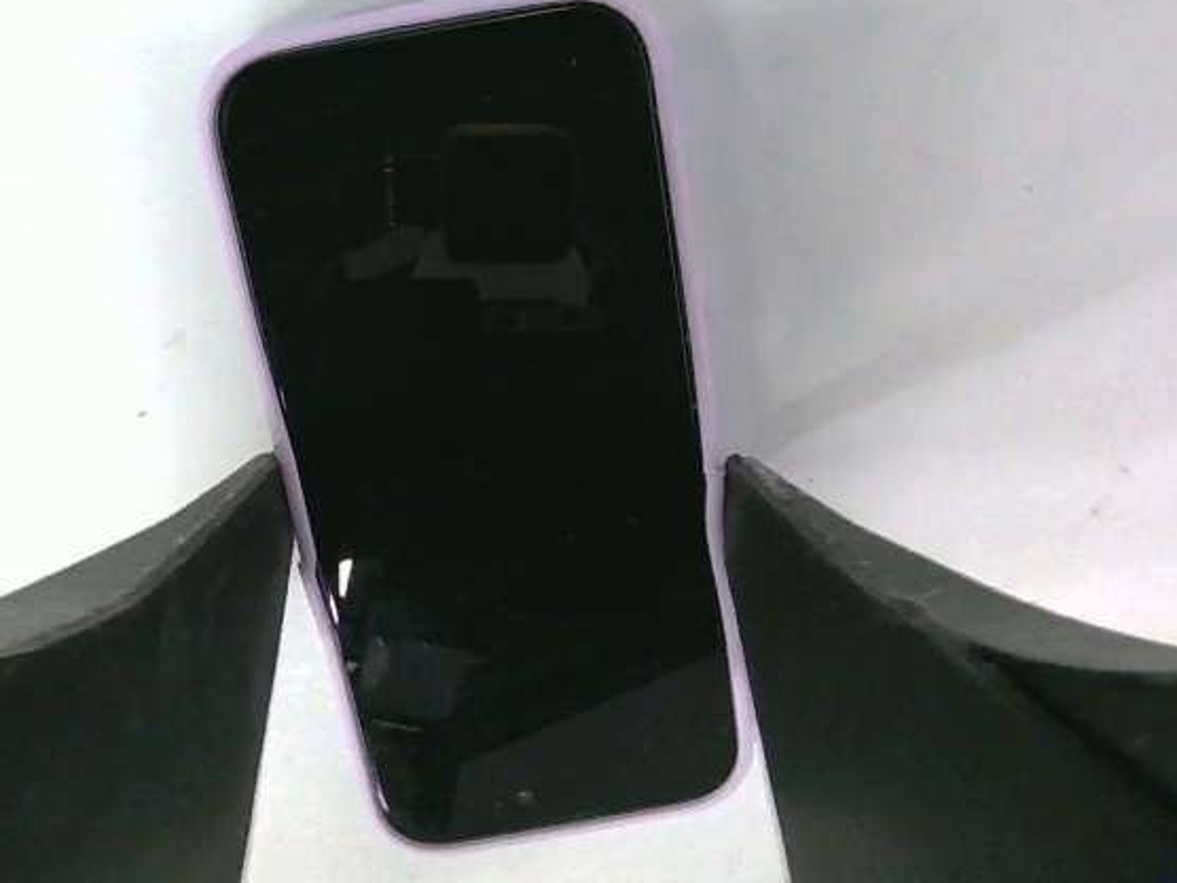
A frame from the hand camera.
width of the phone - 7 cm
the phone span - 15 cm
